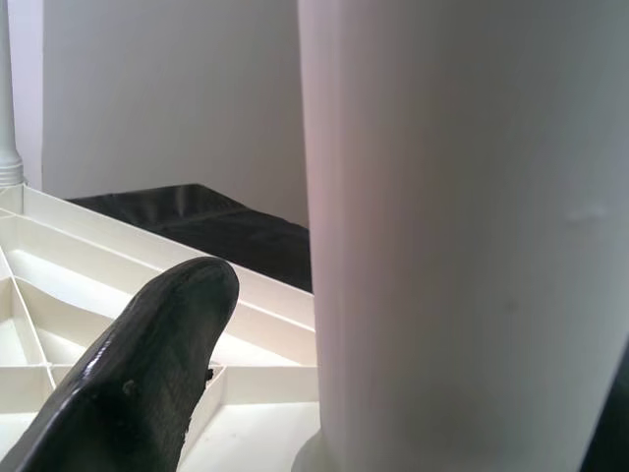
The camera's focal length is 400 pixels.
Query: Give the depth of the surface at (x=548, y=221) relative to the camera. Measure in cm. Roughly is fine.
Result: 6 centimeters
Query: Give the depth of the surface at (x=441, y=185) relative to the camera. Measure in cm. Roughly is fine.
Result: 6 centimeters
Query: Give the depth of the surface at (x=227, y=304) relative to the camera. Measure in cm. Roughly is fine.
Result: 9 centimeters
Query: Give the depth of the surface at (x=408, y=114) relative to the camera. Measure in cm. Roughly is fine.
Result: 6 centimeters
